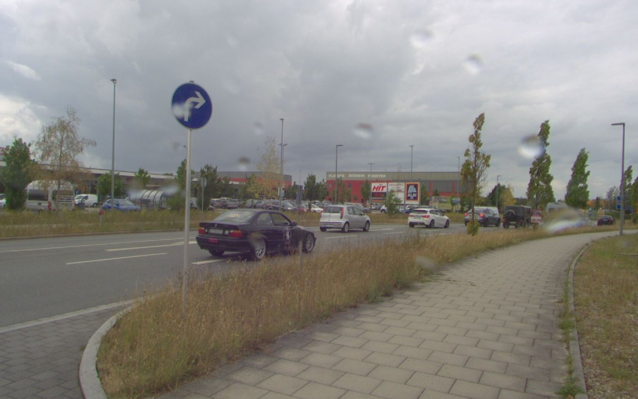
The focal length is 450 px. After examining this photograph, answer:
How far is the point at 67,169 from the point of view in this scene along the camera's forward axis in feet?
78.9

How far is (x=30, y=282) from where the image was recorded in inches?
303

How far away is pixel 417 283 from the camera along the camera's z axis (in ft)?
27.9

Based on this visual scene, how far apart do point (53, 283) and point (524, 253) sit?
1461 centimetres

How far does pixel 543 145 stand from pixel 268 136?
71.5ft

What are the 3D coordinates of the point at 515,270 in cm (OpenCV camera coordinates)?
(476, 166, 1121)

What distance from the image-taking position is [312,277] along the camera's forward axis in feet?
29.8

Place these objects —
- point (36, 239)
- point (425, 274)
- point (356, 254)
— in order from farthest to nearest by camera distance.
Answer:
1. point (36, 239)
2. point (356, 254)
3. point (425, 274)

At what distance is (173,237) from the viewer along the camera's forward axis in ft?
57.5

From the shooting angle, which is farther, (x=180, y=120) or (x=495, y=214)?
(x=495, y=214)

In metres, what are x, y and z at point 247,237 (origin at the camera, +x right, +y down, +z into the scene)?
(-1.86, 0.94, 11.43)

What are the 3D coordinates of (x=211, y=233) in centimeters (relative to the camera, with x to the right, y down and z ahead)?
(-284, 86, 1156)

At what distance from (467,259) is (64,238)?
14.3m

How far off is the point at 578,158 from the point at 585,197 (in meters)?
3.27

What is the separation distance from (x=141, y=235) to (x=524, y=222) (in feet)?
84.7

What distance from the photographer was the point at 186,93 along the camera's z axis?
18.6 feet

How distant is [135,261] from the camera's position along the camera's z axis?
10.8 m

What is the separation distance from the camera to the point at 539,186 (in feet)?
100.0

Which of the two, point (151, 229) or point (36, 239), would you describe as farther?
point (151, 229)

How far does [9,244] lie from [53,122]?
48.8 ft

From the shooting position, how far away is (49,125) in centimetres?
2359

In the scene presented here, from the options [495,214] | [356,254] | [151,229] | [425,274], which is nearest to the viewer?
[425,274]

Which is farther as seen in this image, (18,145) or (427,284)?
(18,145)
